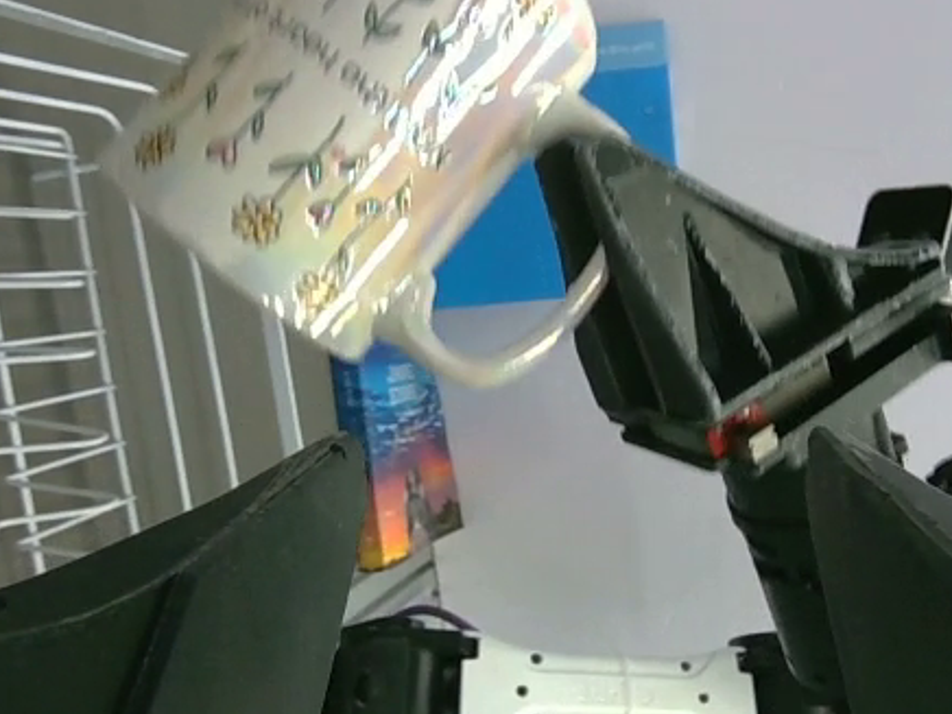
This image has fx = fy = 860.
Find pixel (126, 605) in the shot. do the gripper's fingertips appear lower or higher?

In the shot, the gripper's fingertips appear higher than pixel (126, 605).

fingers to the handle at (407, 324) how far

I estimate 10 centimetres.

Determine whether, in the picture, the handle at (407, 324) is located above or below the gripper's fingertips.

In the picture, the handle at (407, 324) is above the gripper's fingertips.

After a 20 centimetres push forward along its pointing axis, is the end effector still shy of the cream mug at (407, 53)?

Nope

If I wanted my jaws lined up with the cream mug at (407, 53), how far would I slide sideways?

Probably 4 centimetres to the left.

